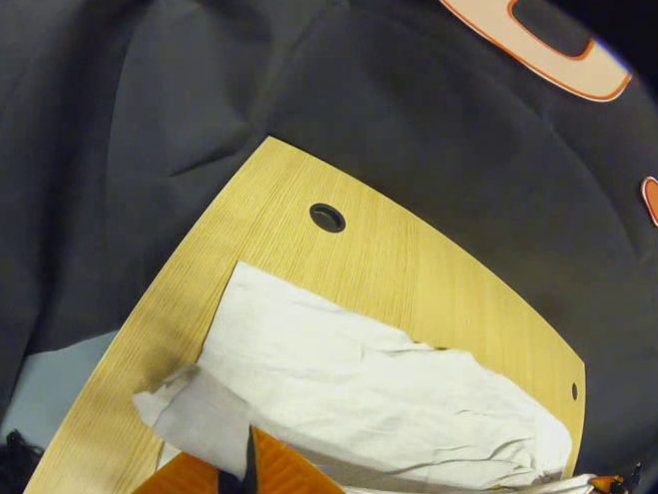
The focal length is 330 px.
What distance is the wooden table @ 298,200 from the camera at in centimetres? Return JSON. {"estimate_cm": 35.6}
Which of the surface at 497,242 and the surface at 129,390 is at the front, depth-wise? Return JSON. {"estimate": "surface at 129,390"}
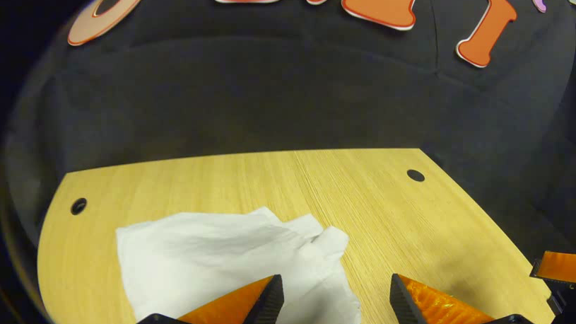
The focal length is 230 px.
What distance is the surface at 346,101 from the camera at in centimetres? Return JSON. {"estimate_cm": 42.8}
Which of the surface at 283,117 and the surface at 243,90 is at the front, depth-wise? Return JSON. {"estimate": "surface at 243,90"}
